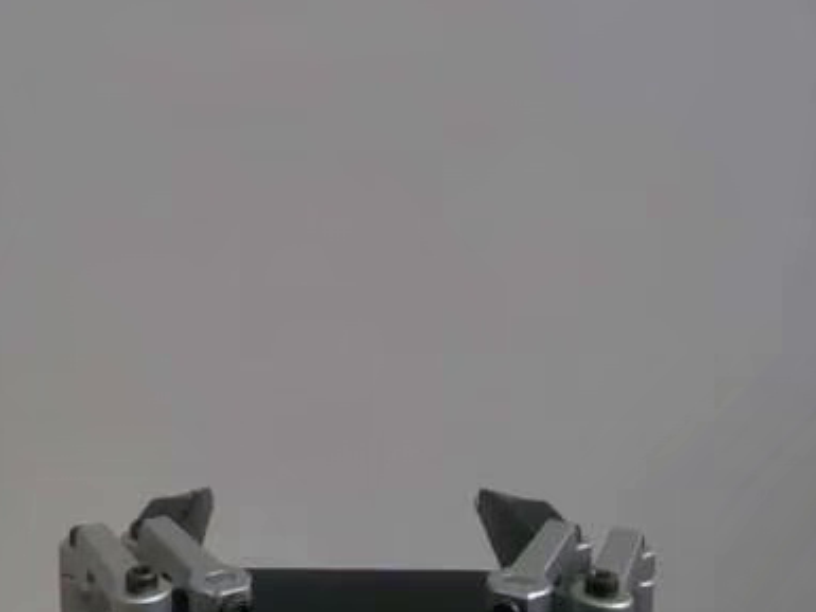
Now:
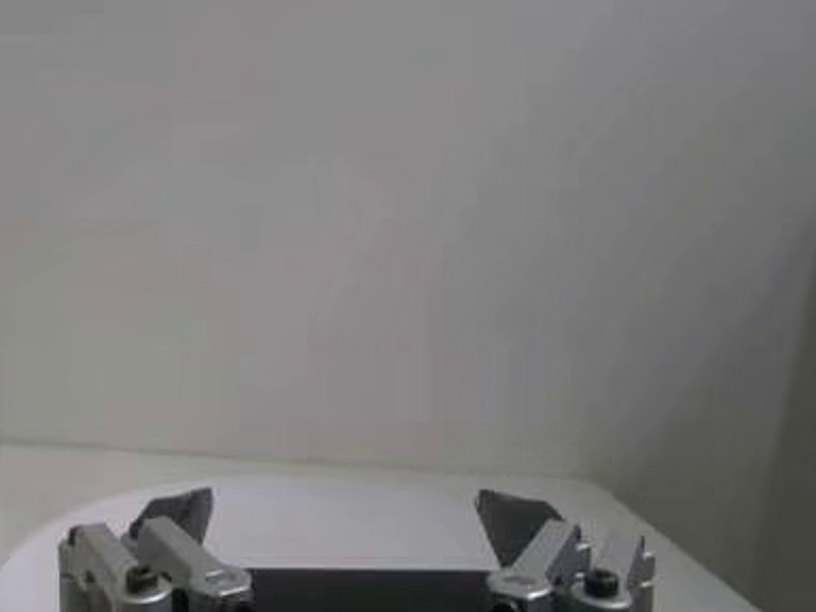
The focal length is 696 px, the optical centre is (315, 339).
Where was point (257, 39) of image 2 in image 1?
[402, 248]
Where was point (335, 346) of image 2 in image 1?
out of view
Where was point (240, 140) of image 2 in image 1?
[357, 381]
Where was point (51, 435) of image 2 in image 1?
out of view
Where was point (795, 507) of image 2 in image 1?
out of view
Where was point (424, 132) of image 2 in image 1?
[635, 418]
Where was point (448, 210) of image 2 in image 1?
[654, 540]
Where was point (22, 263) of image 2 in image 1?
[65, 480]
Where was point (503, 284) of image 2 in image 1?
out of view
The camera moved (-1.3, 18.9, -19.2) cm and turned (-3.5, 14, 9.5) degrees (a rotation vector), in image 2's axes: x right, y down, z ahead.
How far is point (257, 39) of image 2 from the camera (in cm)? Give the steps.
In image 1: (402, 248)
Lens distortion: small
With the camera's turn undone = (402, 248) rotated by (3.5, -14, -9.5) degrees = (212, 205)
Shift in y = 205 - 39 = 166 px
Pixels from centre = 205 - 339 = -134 px
Depth = (focal length · move down - pixels from centre · move ahead) / shift = (696 · 18.9 - (-134) · (-19.2)) / 166 = (13154.4 - 2572.8) / 166 = 10581.6 / 166 = 63.7 cm
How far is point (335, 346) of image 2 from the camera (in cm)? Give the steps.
In image 1: out of view, so can't triangulate
Depth by eye ≈ 67.3 cm
